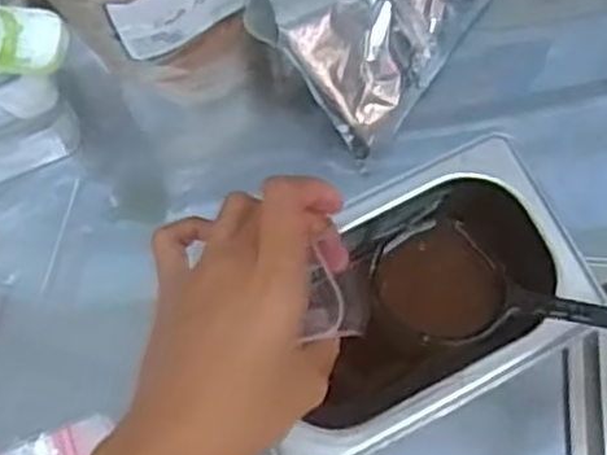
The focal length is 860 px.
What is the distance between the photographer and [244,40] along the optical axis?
55.2 centimetres

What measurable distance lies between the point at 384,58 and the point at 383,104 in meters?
0.030

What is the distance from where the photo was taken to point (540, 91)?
2.667ft

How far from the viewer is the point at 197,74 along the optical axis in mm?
565

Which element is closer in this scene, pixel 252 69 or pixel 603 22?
pixel 252 69

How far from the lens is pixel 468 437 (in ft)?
2.191

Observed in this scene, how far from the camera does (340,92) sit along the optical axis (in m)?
0.493

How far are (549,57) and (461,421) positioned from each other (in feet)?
1.166

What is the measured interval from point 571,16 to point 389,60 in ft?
1.163

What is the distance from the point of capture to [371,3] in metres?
0.477

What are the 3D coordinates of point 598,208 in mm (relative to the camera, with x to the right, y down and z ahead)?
(280, -19, 806)

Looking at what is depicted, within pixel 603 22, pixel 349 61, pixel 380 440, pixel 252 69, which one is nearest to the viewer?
pixel 380 440

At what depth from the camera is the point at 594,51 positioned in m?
0.793

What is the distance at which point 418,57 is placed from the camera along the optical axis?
0.518 meters

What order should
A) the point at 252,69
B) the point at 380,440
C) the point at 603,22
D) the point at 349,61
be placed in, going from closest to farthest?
the point at 380,440, the point at 349,61, the point at 252,69, the point at 603,22

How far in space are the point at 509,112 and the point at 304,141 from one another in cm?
27.8

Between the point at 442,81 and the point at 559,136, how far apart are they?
0.126 metres

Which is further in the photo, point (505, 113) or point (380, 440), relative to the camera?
point (505, 113)

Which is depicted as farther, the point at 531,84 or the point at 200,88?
the point at 531,84

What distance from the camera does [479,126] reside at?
0.837 meters

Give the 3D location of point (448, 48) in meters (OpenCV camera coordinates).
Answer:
(0.093, -0.115, 0.540)

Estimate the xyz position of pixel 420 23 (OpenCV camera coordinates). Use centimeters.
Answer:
(7.0, -12.1, 49.9)

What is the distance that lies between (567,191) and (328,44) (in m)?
0.423
